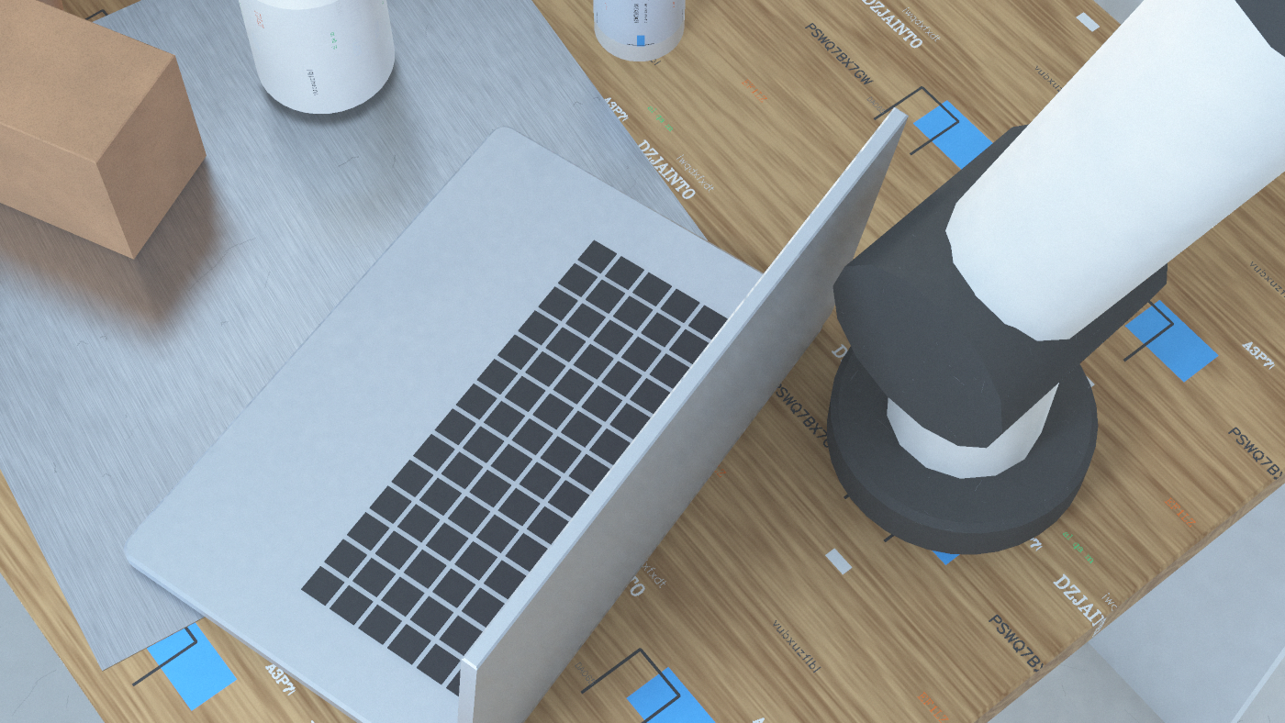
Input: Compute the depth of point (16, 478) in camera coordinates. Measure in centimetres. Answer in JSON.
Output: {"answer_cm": 114.2}
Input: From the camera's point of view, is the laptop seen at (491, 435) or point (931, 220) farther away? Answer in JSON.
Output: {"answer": "laptop seen at (491, 435)"}
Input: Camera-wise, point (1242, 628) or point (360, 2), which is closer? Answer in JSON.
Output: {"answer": "point (360, 2)"}
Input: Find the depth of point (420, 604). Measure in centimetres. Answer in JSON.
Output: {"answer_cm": 109.3}
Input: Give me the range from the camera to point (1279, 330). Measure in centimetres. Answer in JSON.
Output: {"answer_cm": 118.9}
